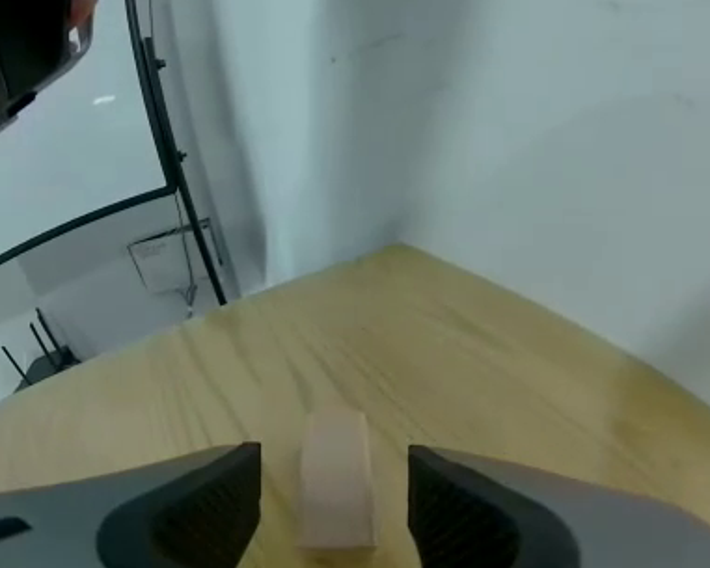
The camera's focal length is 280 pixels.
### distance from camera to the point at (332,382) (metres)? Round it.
0.18 metres

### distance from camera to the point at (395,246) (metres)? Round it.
0.36 metres

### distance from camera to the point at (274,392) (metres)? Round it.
0.17 metres

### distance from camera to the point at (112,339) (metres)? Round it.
0.82 metres

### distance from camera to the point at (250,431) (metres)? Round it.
0.15 metres

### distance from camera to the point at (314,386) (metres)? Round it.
0.17 metres

